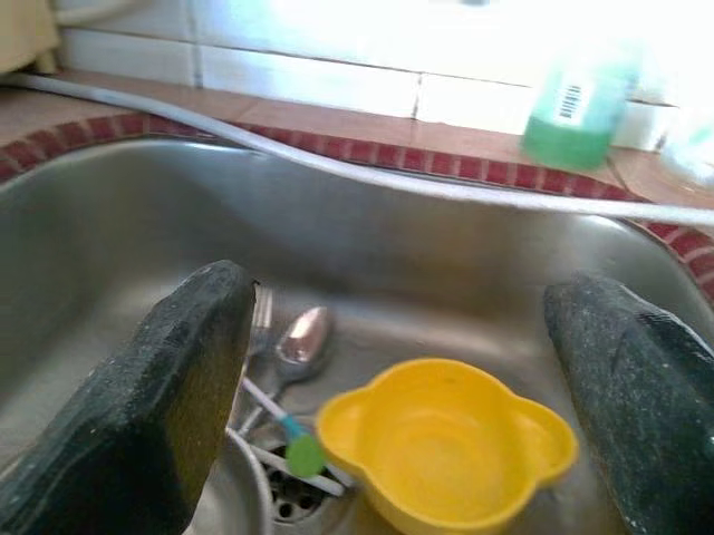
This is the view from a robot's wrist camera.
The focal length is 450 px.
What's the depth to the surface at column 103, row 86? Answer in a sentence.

The range from the camera to the surface at column 103, row 86 is 37.2 cm.

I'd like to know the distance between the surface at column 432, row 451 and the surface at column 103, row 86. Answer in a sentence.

The real-world distance between the surface at column 432, row 451 and the surface at column 103, row 86 is approximately 38.3 cm.

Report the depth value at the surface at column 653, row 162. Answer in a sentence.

Along the camera's viewing axis, the surface at column 653, row 162 is 34.3 cm out.

